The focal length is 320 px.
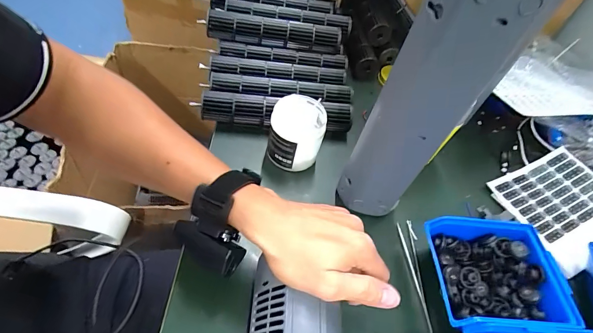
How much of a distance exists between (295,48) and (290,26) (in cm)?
3.7

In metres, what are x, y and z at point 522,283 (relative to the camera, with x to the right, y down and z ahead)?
(0.261, 0.135, 0.375)

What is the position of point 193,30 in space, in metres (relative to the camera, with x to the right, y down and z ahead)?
(-0.380, -0.499, 1.195)

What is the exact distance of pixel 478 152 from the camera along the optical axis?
0.565 m

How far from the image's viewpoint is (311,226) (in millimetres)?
284

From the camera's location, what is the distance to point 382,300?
27.9 centimetres

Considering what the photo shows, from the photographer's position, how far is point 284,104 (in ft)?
1.455

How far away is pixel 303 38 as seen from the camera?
58.1cm

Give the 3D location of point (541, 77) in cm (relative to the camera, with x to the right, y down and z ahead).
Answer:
(46.1, -16.8, 61.2)

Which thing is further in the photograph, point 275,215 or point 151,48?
point 151,48

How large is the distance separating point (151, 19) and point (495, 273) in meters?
1.305

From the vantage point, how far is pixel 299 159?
447mm

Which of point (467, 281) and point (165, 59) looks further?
point (165, 59)

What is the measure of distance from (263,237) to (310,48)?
1.379 ft

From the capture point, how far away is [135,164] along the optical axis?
0.309 meters

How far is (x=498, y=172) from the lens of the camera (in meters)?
0.535

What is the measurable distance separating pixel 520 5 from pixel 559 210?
41.4cm

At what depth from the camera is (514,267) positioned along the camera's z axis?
38.3cm

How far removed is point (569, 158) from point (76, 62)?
72.0 centimetres

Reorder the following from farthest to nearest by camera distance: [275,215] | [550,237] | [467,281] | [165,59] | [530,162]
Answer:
[165,59]
[530,162]
[550,237]
[467,281]
[275,215]

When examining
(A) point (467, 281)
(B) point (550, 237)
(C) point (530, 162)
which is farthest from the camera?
(C) point (530, 162)

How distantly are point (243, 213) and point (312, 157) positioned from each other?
0.194 m

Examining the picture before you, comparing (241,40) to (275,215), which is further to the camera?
(241,40)
